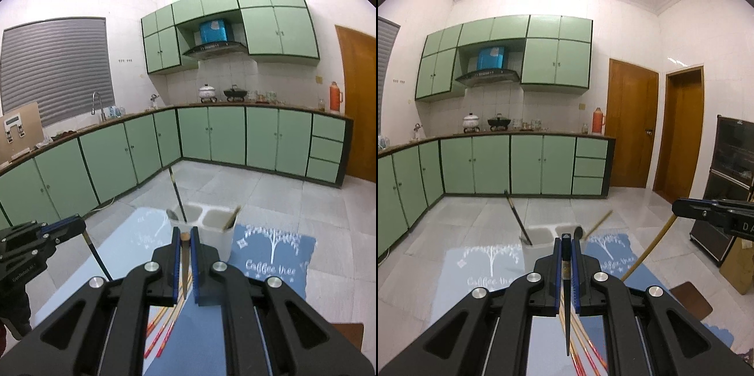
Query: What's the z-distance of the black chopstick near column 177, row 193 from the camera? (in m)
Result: Its depth is about 0.44 m.
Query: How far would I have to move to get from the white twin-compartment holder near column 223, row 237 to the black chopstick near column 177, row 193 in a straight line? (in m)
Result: About 0.16 m, straight-line.
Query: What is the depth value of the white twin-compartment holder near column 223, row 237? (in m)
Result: Around 0.36 m.
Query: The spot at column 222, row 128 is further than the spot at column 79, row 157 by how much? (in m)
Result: Estimated 0.67 m.
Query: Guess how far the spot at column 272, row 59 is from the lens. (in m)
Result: Maybe 1.46 m.
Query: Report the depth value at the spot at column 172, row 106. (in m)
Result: The spot at column 172, row 106 sits about 2.29 m away.
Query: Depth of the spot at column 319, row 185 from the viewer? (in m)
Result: That's 1.56 m.
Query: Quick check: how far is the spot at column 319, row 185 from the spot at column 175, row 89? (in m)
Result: Somewhere around 2.53 m.
